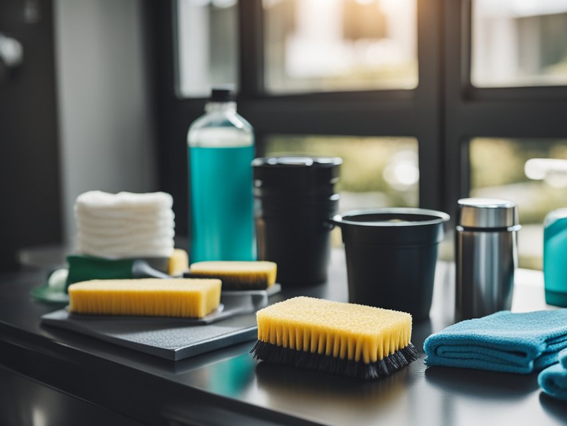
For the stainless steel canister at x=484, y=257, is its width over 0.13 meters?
no
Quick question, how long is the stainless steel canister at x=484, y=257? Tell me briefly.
Estimated 0.12 meters.
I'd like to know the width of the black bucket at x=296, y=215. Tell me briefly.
About 0.10 meters.
